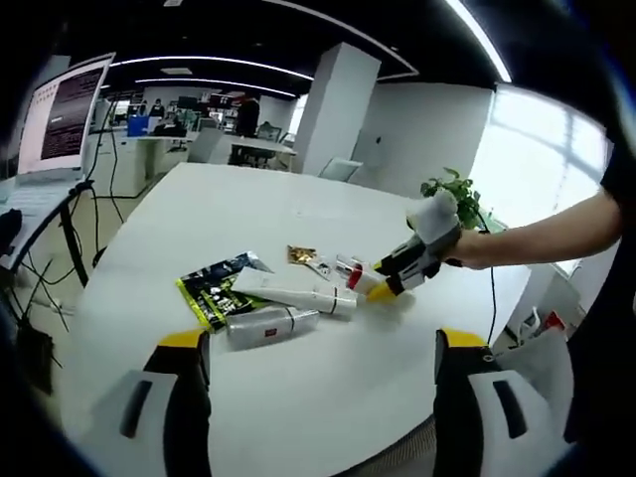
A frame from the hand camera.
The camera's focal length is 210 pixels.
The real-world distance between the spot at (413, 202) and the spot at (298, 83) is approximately 570 cm.
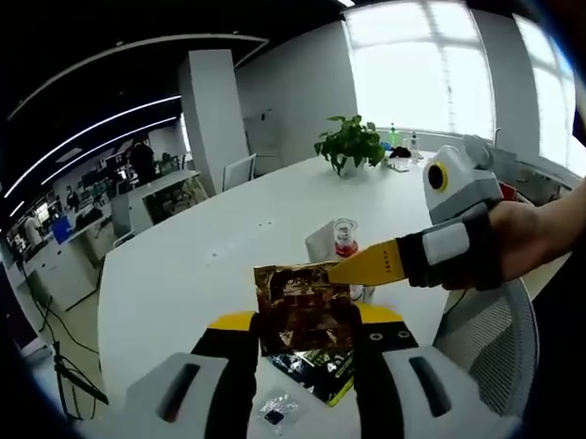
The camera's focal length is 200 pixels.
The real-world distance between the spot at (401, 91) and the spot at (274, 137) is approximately 225 cm.
